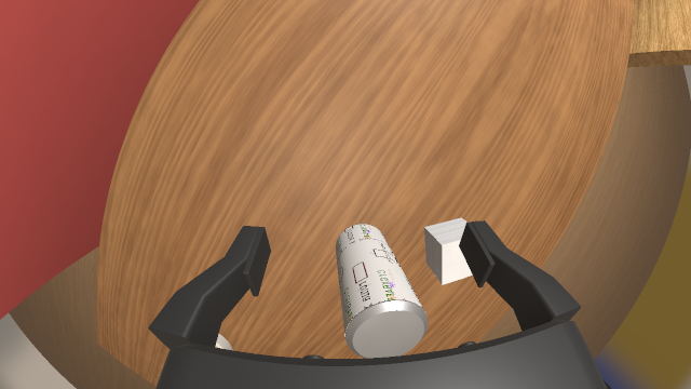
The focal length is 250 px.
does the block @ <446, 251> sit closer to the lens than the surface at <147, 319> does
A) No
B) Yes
B
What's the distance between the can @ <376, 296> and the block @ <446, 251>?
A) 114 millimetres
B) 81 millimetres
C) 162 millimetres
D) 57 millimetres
A
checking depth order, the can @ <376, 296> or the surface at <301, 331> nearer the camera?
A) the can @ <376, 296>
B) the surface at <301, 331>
A
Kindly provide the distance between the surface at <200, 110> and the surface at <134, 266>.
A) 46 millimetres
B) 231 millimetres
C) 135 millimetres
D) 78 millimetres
B
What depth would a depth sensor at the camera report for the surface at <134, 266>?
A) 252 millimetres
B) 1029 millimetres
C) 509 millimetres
A
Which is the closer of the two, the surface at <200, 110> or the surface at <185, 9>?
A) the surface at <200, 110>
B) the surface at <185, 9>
A
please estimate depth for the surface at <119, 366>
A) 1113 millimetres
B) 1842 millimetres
A
